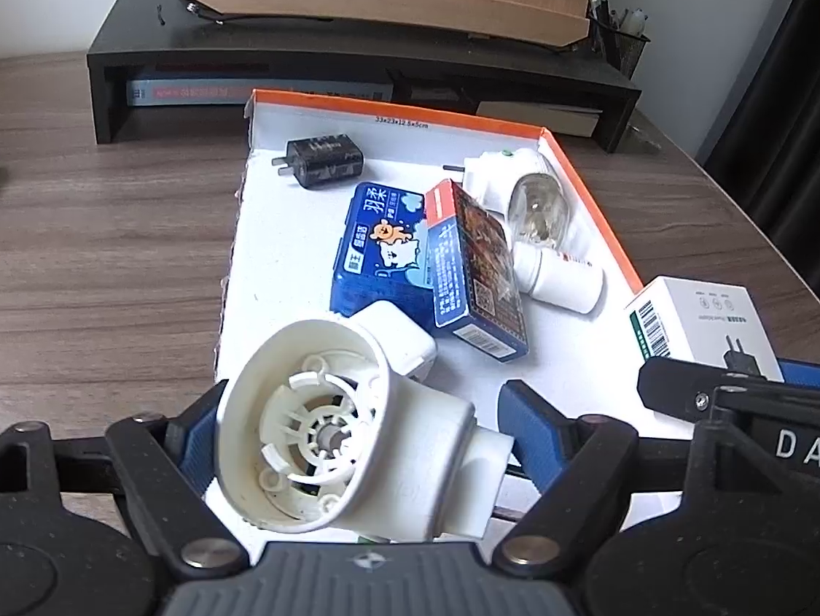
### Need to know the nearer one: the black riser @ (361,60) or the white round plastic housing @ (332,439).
white round plastic housing

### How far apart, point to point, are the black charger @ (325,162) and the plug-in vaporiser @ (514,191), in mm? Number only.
130

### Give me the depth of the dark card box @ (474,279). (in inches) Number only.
10.5

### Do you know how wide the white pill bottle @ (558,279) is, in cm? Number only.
3.0

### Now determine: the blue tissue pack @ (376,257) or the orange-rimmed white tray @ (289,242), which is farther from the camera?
orange-rimmed white tray

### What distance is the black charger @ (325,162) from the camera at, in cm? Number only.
36.9

